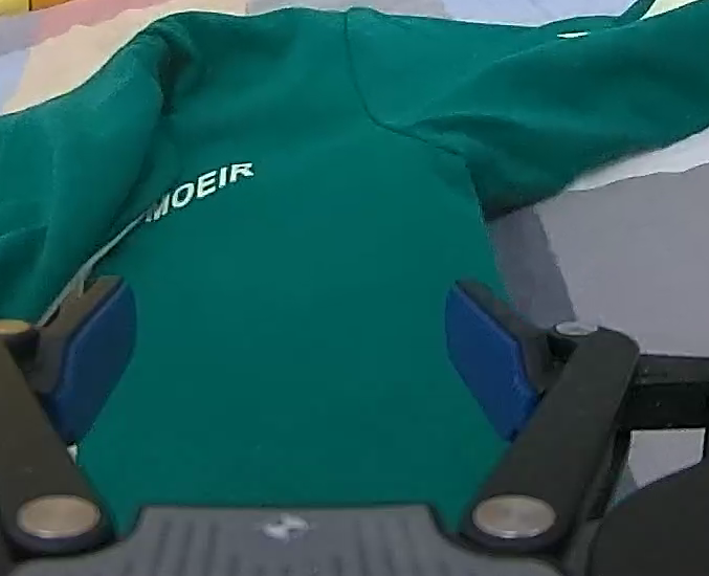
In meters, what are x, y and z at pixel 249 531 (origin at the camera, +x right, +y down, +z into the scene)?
(-0.008, 0.020, 0.060)

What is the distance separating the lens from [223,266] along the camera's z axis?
0.333 meters

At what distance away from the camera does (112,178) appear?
1.184 ft

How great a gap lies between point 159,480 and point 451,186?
0.530ft

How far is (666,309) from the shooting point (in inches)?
11.25

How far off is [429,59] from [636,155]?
0.133m

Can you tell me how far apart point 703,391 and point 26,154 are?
0.382 meters

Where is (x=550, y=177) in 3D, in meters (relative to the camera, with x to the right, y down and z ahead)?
(0.091, -0.049, 0.349)

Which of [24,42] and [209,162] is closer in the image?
[209,162]

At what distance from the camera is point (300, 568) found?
5.7 cm

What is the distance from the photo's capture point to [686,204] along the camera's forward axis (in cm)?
33.2

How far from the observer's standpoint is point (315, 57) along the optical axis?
1.468 feet

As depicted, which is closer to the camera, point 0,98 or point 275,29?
point 275,29

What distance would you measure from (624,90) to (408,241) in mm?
154

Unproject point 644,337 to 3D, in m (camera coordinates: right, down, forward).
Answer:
(0.109, 0.022, 0.278)

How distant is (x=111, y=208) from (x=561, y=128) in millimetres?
219

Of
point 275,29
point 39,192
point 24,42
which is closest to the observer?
point 39,192

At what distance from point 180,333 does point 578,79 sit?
0.226m

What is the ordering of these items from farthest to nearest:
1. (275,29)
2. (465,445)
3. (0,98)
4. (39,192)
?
(0,98)
(275,29)
(39,192)
(465,445)

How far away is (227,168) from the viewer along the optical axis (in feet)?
1.308

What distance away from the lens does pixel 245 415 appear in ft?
0.874

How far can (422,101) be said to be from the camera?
1.261 feet

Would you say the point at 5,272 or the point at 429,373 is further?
the point at 5,272
